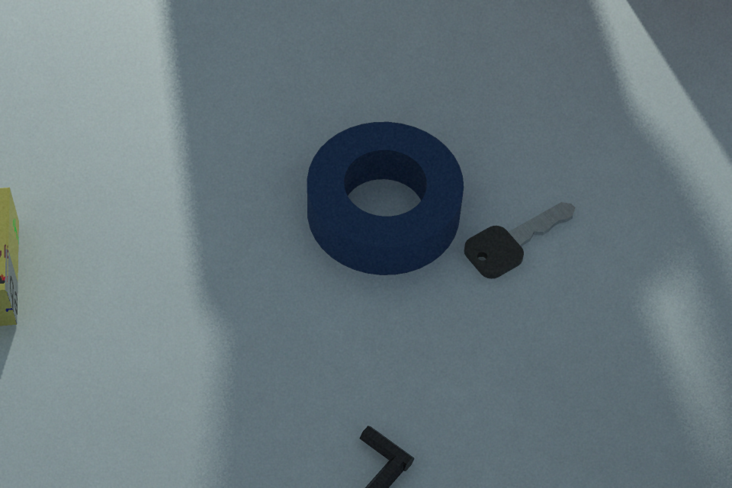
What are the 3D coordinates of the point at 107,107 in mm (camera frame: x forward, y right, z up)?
(629, -107, 56)

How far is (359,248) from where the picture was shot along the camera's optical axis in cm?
57.4

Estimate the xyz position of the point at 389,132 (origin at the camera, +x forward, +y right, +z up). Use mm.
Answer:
(601, 9, 44)

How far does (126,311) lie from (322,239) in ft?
0.261

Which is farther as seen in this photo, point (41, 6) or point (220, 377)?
point (41, 6)

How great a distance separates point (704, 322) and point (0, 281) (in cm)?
26.2

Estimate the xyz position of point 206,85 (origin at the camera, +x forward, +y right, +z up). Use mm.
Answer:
(637, -67, 67)

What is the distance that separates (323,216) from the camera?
57.7 cm

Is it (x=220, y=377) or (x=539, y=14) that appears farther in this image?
(x=539, y=14)

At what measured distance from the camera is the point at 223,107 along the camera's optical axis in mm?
631

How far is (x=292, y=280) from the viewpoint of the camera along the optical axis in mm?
583

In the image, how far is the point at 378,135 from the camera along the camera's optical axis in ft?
1.969

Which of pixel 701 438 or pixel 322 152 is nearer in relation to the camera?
pixel 701 438

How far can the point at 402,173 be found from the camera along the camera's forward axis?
0.605m

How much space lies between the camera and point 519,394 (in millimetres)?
557

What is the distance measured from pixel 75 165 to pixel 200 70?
70 millimetres

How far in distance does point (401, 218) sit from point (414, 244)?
0.040ft

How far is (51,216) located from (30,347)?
0.195 feet

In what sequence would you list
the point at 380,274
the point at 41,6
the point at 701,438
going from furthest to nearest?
the point at 41,6 > the point at 380,274 > the point at 701,438

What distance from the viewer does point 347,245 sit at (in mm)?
576

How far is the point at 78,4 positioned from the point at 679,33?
261 mm

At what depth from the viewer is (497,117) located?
63.2 cm

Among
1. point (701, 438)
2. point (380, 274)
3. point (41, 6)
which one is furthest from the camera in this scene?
point (41, 6)
